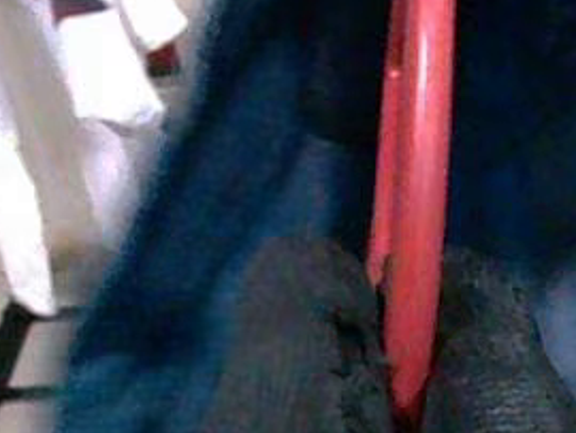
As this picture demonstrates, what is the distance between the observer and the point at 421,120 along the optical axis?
7.2 centimetres

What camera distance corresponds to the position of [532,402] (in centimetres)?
6.5

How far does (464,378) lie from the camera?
68 mm

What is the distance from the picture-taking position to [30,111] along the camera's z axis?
0.831 metres

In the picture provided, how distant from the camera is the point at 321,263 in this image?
0.080 metres

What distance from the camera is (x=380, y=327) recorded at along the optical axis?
74mm
